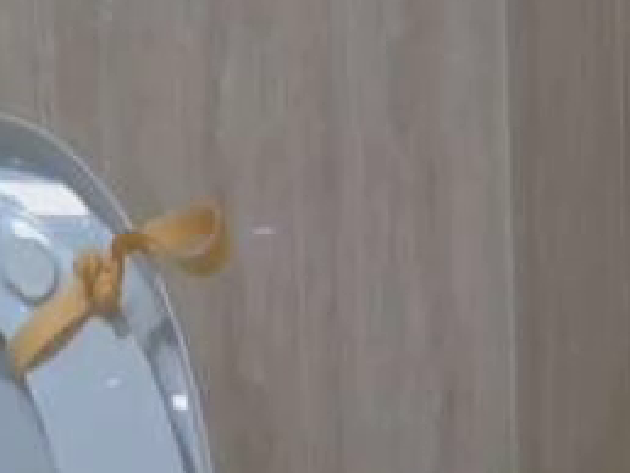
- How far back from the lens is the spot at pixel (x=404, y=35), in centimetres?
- about 77.3 cm
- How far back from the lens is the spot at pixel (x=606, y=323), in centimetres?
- about 55.4 cm
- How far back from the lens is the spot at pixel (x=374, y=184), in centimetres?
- about 75.7 cm
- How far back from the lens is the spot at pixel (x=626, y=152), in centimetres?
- about 53.5 cm
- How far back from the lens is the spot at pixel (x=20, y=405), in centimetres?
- about 49.6 cm
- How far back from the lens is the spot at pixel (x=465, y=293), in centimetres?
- about 74.7 cm
